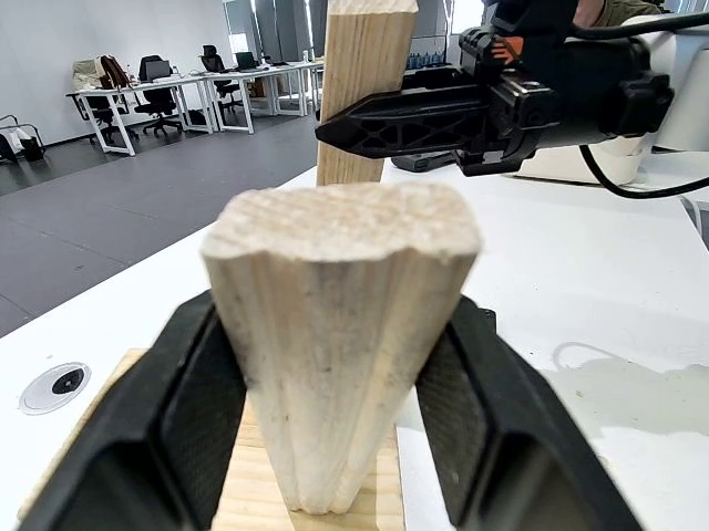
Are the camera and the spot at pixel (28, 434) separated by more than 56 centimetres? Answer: no
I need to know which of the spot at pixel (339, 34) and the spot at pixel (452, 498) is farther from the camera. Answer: the spot at pixel (339, 34)
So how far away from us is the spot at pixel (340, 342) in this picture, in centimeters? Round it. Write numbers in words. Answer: seven centimetres
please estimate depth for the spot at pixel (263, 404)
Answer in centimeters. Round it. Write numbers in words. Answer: eight centimetres
